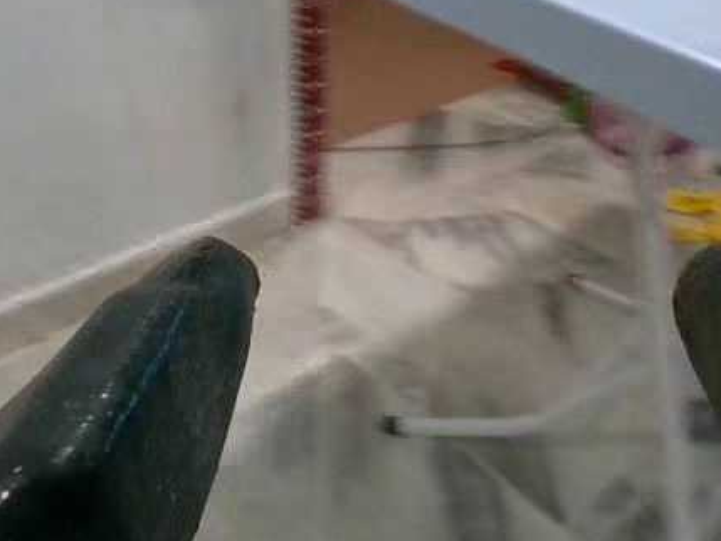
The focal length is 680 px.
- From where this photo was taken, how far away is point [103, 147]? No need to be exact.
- about 1024 mm
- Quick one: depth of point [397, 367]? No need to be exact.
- about 1109 mm
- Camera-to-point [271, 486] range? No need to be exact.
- about 949 mm
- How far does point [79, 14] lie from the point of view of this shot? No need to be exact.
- about 906 mm
